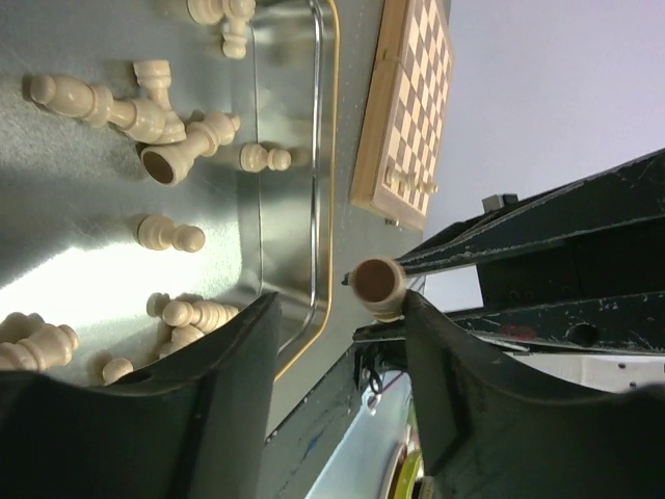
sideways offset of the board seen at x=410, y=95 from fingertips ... Right by 7.8 centimeters.
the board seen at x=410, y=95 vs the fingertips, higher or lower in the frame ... Higher.
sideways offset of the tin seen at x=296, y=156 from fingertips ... Left by 2.6 centimeters.
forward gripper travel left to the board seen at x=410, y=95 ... 34.6 centimeters.
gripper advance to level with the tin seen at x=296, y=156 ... 10.8 centimeters.
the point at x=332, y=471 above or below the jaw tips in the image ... Below.
